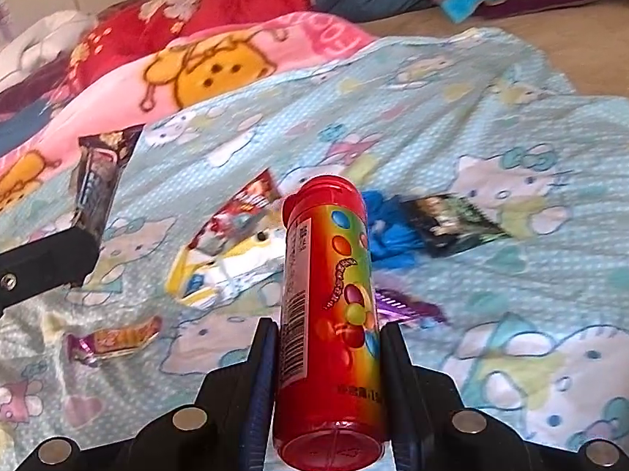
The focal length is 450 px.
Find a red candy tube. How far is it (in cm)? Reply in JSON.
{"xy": [330, 408], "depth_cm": 9.1}
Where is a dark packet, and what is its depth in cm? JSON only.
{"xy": [448, 223], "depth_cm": 28.7}
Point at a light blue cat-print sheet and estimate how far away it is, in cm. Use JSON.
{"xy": [582, 329], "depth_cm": 21.7}
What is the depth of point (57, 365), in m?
0.301
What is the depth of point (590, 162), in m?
0.309
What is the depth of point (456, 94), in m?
0.457
